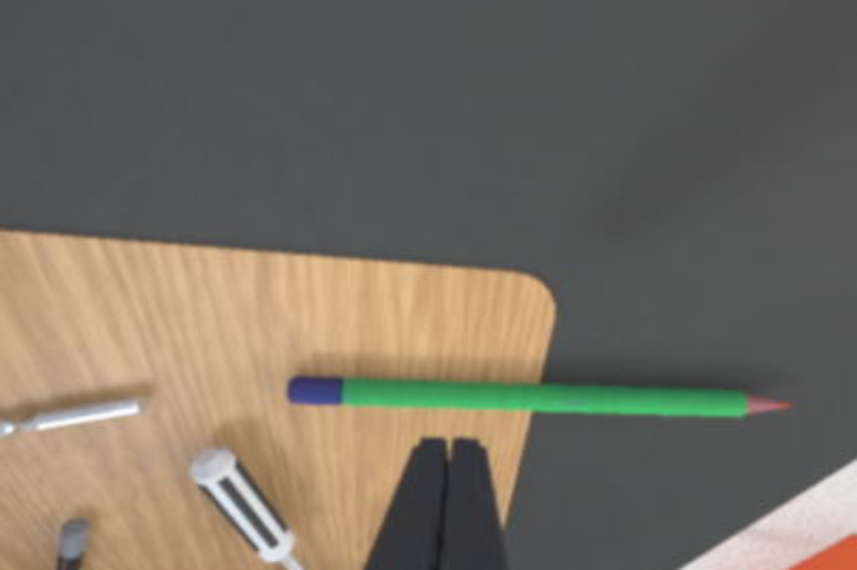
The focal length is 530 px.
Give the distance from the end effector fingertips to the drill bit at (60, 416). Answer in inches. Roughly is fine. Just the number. 4
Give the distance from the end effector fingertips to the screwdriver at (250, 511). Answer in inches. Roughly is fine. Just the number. 3
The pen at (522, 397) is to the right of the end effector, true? Yes
